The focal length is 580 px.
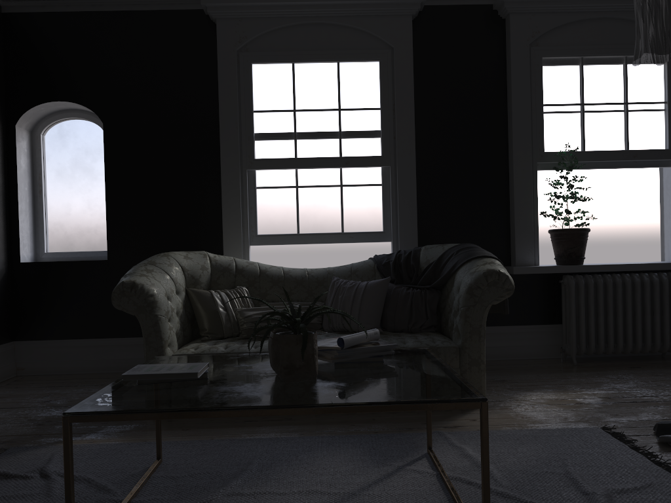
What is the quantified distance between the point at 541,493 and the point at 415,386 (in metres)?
0.87

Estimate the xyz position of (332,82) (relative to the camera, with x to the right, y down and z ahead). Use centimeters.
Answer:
(-3, -172, 553)

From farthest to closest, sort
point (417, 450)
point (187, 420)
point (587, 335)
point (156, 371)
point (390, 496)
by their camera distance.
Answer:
point (587, 335)
point (187, 420)
point (417, 450)
point (390, 496)
point (156, 371)

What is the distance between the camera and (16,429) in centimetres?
374

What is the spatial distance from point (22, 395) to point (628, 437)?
14.5 feet

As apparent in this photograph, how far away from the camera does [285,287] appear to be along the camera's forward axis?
4950 mm

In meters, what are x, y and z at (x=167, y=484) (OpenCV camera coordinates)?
(-0.79, 1.05, 2.75)

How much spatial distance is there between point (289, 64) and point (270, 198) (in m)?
1.28

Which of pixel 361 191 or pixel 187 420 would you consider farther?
pixel 361 191

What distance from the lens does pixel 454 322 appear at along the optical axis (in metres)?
4.23

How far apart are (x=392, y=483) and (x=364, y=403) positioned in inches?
35.5

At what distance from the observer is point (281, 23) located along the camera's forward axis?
17.9ft

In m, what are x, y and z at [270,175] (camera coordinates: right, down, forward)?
(-0.62, -0.85, 5.58)

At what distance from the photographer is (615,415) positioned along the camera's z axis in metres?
3.69

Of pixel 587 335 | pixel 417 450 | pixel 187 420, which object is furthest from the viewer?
pixel 587 335

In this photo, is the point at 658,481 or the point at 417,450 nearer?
the point at 658,481

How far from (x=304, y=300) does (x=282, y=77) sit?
2177mm

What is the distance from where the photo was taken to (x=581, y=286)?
5316 millimetres

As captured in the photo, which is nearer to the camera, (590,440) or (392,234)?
(590,440)

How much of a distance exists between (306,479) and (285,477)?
11 centimetres

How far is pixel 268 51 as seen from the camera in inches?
217

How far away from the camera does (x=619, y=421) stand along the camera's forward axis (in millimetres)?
3569

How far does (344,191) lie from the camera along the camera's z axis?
560 cm
